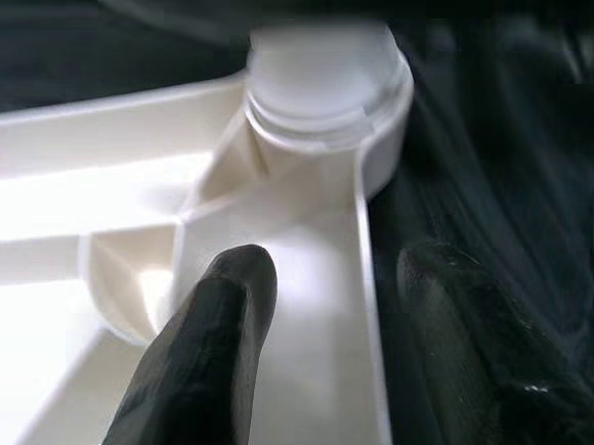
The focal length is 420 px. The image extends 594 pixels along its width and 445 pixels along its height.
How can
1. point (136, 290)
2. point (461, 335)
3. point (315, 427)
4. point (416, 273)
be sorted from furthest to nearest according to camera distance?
point (136, 290)
point (315, 427)
point (416, 273)
point (461, 335)

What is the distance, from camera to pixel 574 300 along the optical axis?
0.442 feet

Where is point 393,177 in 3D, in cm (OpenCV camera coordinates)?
(4.1, -1.9, 17.5)

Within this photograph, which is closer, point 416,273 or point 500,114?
point 416,273

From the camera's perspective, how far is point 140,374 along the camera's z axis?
0.197 ft

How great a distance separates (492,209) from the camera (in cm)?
15.3

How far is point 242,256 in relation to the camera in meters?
0.09

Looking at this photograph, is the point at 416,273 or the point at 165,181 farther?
the point at 165,181

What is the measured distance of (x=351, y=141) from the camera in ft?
0.46

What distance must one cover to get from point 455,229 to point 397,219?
0.02 m

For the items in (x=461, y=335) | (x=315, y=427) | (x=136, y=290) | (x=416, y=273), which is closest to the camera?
(x=461, y=335)

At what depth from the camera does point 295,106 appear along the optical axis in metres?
0.14

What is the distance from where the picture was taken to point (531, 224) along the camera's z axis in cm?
14.7

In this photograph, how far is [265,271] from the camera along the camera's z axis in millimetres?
88

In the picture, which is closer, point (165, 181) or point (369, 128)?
point (369, 128)

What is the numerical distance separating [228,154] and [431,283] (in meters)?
0.10

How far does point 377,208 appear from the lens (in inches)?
6.63

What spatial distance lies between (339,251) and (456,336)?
92mm

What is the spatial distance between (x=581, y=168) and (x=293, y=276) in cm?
11.4

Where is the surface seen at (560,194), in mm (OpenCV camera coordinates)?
(96, -10, 150)

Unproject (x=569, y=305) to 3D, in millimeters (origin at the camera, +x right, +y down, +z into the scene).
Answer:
(89, 27, 134)

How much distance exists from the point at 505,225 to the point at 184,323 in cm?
12.6
